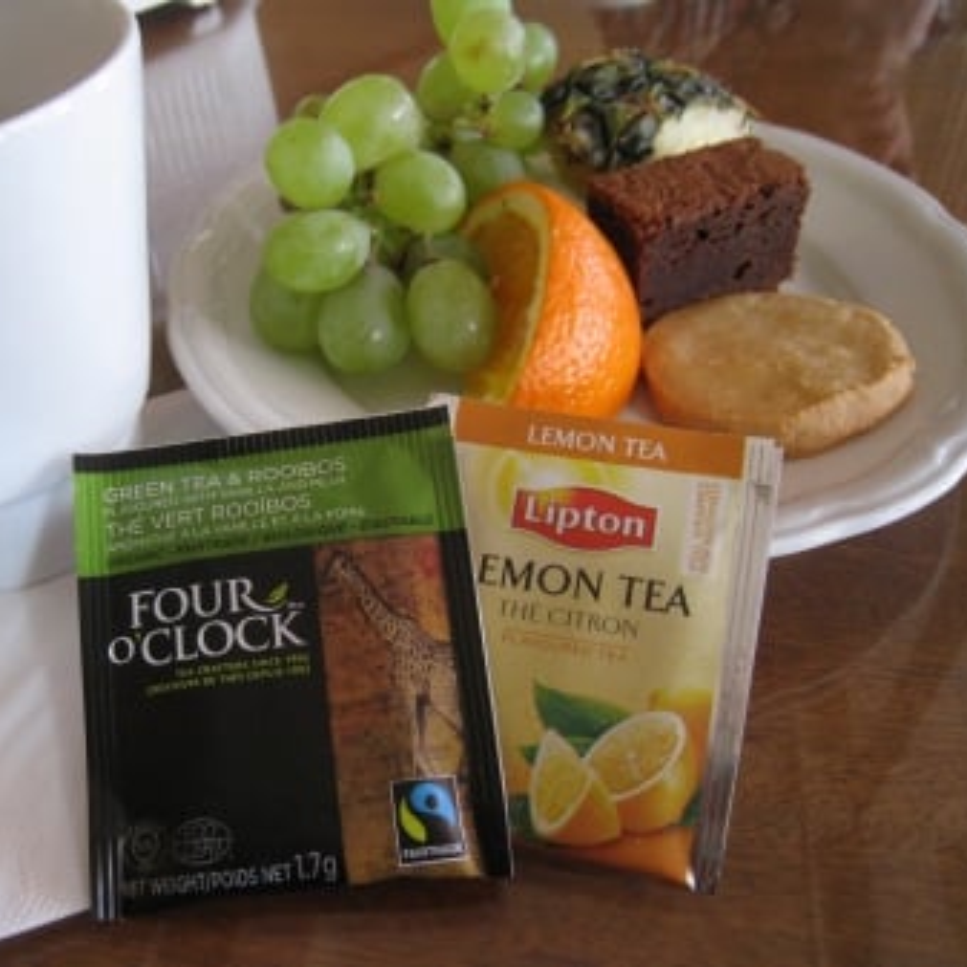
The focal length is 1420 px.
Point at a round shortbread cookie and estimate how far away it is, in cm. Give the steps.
Location: (779, 368)
Edges: (644, 362), (911, 374)
Span in pixels = √((911 - 644)² + (374 - 362)²) = 267 px
Real span ≈ 5.8 cm
Distance = focal length × real span / span in pixels = 1420 × 5.8 / 267 = 30.8 cm
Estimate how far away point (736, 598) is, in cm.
24.5
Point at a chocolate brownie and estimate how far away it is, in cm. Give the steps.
Location: (704, 222)
Edges: (609, 239), (804, 202)
Span in pixels = √((804 - 609)² + (239 - 202)²) = 198 px
Real span ≈ 4.8 cm
Distance = focal length × real span / span in pixels = 1420 × 4.8 / 198 = 34.4 cm
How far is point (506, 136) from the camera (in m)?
0.361
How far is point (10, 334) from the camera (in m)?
0.232
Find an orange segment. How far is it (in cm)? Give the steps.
Location: (555, 305)
Edges: (517, 182), (583, 414)
Span in pixels = √((583 - 517)² + (414 - 182)²) = 241 px
Real span ≈ 5.2 cm
Distance = focal length × real span / span in pixels = 1420 × 5.2 / 241 = 30.6 cm
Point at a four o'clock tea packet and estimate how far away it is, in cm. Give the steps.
Location: (282, 664)
Edges: (276, 434), (288, 888)
Span in pixels = √((288 - 276)² + (888 - 434)²) = 454 px
Real span ≈ 7.8 cm
Distance = focal length × real span / span in pixels = 1420 × 7.8 / 454 = 24.4 cm
